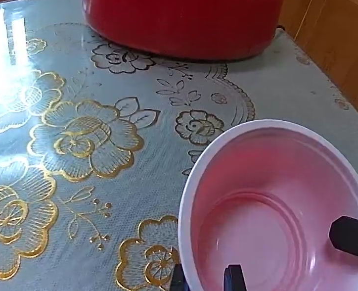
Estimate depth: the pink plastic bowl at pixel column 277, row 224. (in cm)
17.7 cm
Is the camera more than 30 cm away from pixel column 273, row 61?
yes
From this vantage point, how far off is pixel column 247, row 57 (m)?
0.473 m
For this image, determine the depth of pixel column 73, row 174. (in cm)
26.1 cm
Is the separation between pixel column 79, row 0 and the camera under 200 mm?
no
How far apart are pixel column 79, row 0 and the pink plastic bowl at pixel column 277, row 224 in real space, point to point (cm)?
59.2 cm
